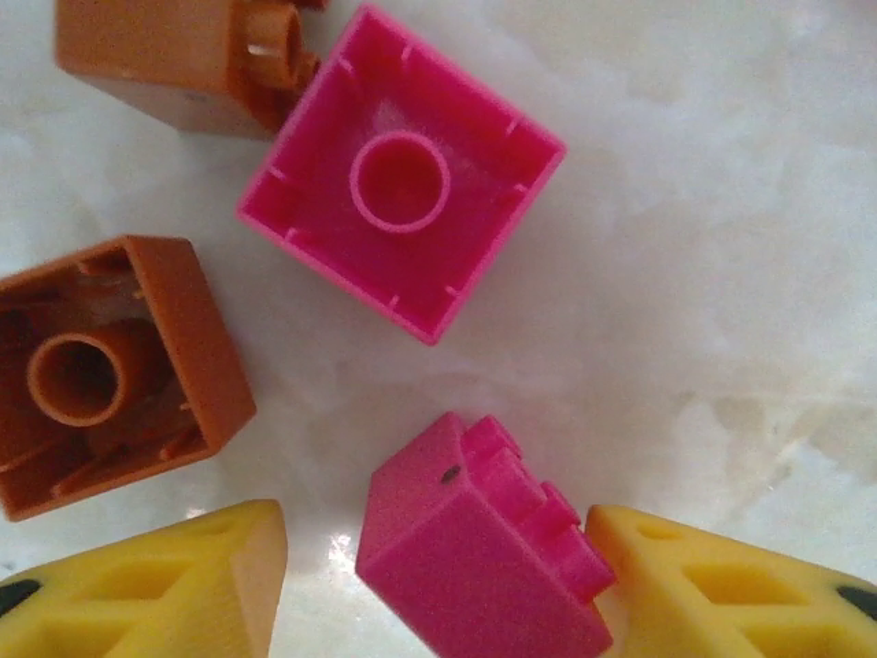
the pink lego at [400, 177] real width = 3.1 cm
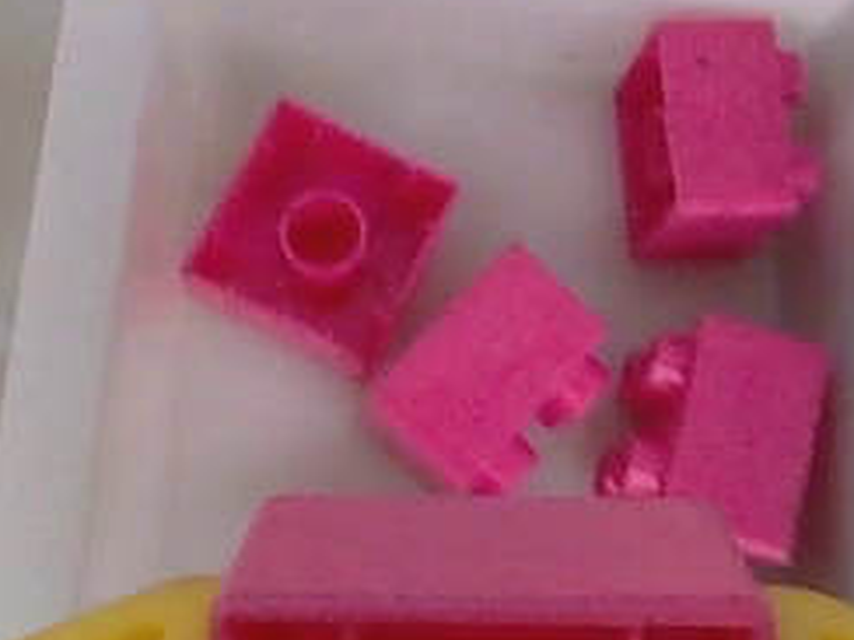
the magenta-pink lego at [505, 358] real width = 2.0 cm
